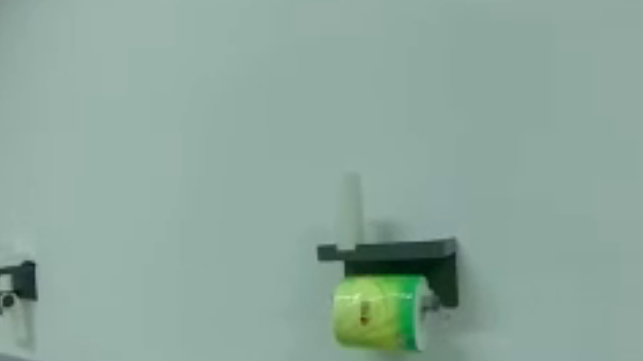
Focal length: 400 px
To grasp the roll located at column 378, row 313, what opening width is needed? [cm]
Probably around 11.7 centimeters.

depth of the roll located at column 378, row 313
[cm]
Roughly 47.7 centimeters.

